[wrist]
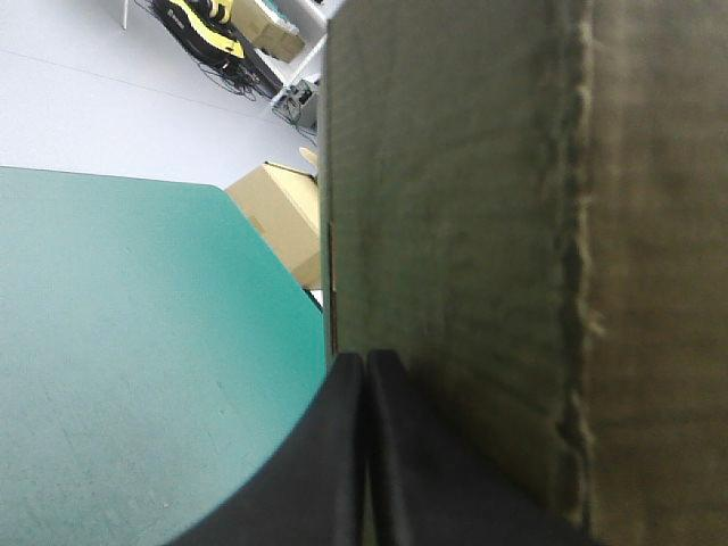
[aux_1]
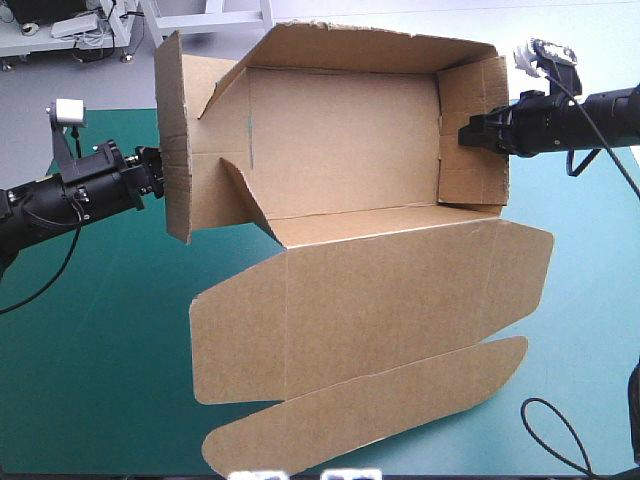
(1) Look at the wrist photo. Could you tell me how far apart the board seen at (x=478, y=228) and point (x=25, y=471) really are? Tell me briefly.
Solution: I get 441mm.
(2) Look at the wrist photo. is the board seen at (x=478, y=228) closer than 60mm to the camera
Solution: no
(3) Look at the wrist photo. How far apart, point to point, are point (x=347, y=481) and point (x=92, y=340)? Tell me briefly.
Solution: I get 522mm.
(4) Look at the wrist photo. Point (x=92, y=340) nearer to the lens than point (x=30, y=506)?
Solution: no
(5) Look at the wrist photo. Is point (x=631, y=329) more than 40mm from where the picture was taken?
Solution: yes
